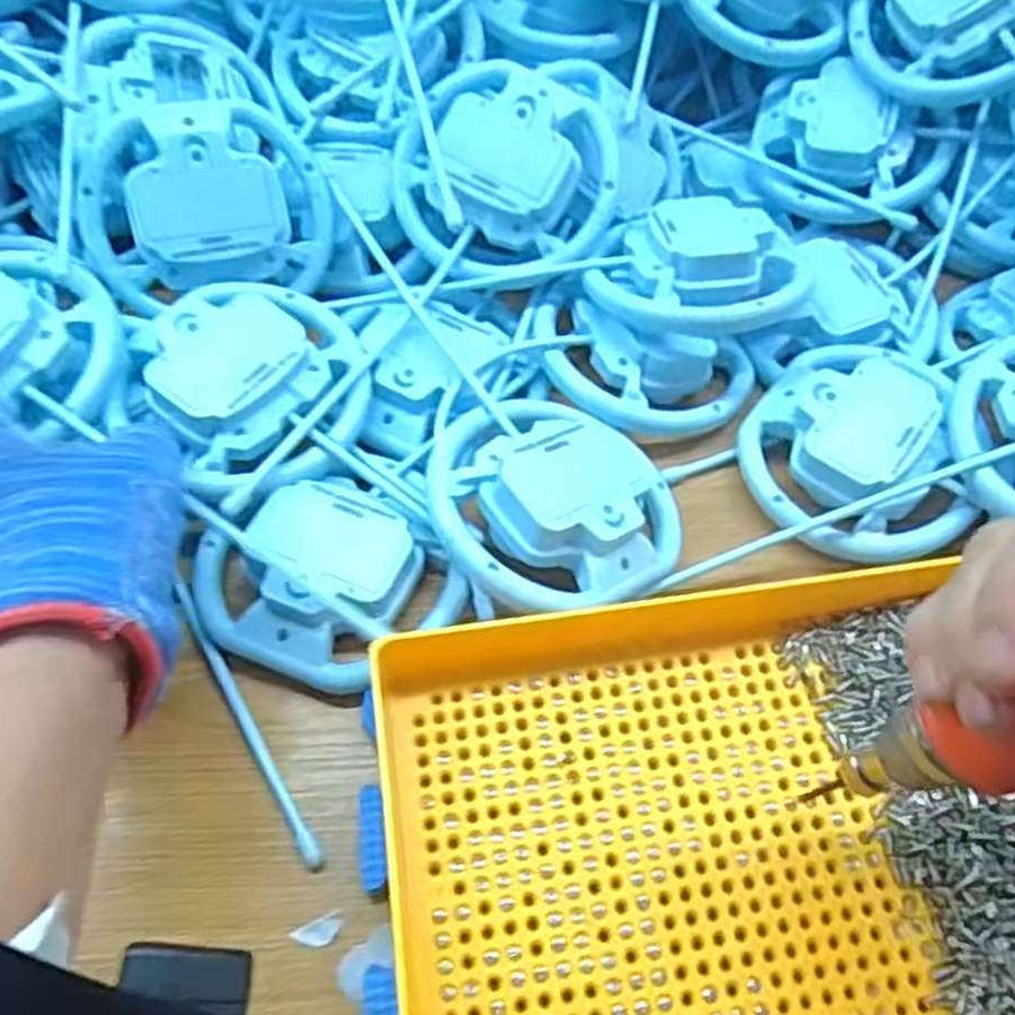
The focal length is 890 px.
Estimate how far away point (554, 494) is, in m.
0.335
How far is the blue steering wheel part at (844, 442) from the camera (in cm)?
37.6
